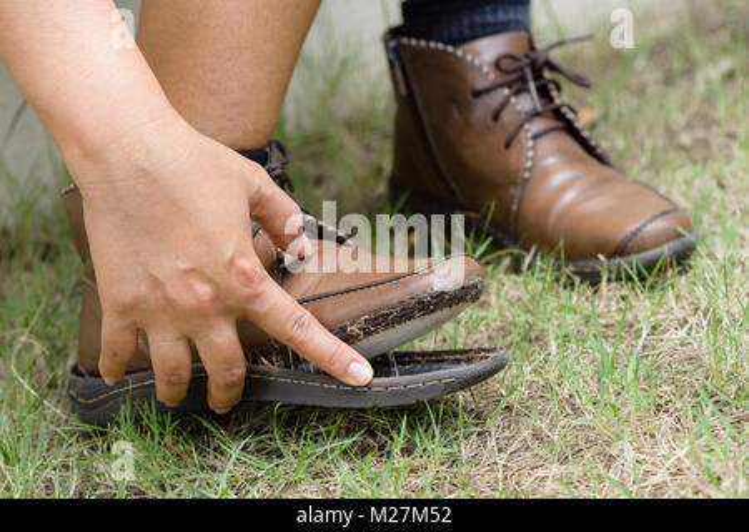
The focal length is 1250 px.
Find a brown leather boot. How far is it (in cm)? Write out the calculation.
Pixel: (333, 305)
Edge pixels: (80, 344), (503, 351)
Size in pixels = √((503 − 80)² + (351 − 344)²) = 423 px
Actual size ≈ 26.6 cm
Distance from the camera = focal length × actual size / size in pixels = 1250 × 26.6 / 423 = 78.6 cm
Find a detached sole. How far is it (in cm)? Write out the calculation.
Pixel: (302, 386)
Edge pixels: (72, 399), (505, 363)
Size in pixels = √((505 − 72)² + (399 − 363)²) = 434 px
Actual size ≈ 27.4 cm
Distance from the camera = focal length × actual size / size in pixels = 1250 × 27.4 / 434 = 78.9 cm
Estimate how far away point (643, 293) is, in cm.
91.9
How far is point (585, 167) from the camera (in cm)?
98.2
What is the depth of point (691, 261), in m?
0.936
